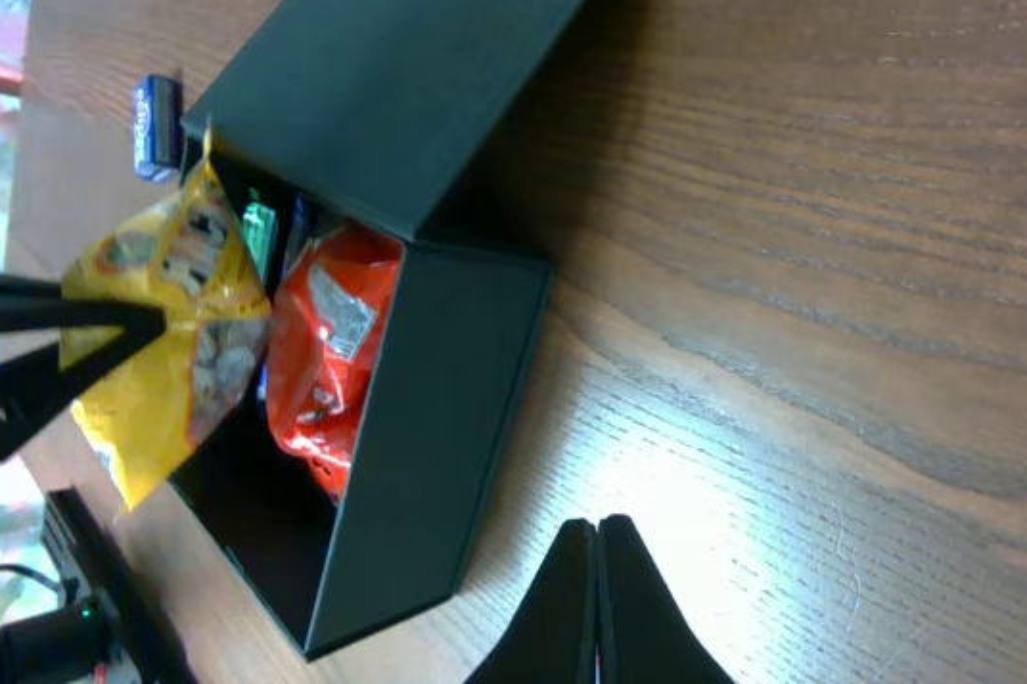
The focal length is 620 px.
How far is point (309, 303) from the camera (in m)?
0.28
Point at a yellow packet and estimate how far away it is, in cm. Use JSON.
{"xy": [169, 263], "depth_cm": 26.8}
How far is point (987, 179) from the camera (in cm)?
18.3
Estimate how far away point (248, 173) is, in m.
0.34
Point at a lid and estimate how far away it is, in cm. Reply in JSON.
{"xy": [357, 100], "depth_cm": 26.2}
